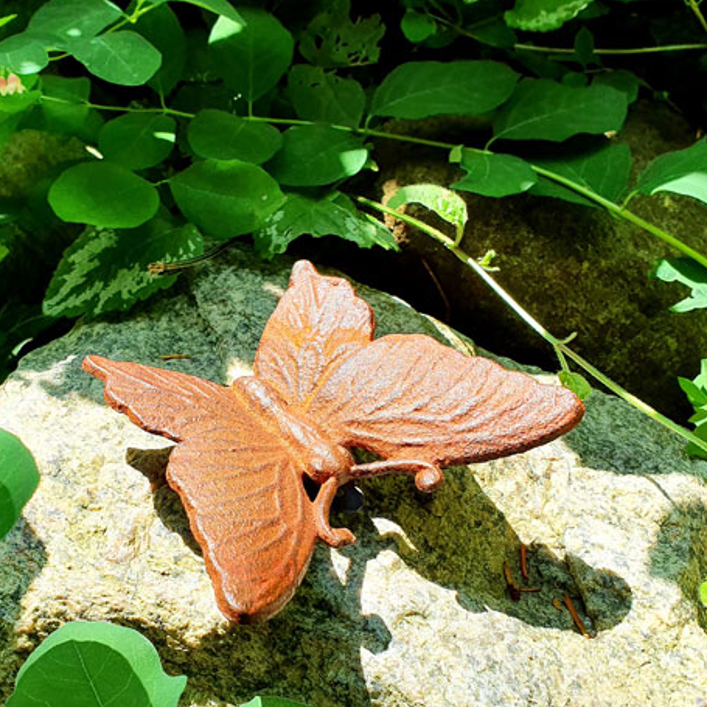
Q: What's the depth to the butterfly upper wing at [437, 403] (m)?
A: 0.345 m
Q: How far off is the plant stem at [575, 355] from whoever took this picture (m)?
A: 0.397 m
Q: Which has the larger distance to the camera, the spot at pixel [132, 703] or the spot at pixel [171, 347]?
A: the spot at pixel [171, 347]
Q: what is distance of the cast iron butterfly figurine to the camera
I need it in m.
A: 0.349 m
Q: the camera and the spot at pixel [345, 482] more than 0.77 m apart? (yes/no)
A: no
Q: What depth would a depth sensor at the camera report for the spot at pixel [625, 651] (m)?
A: 0.352 m
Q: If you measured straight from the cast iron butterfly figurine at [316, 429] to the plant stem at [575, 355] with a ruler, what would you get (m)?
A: 0.096 m
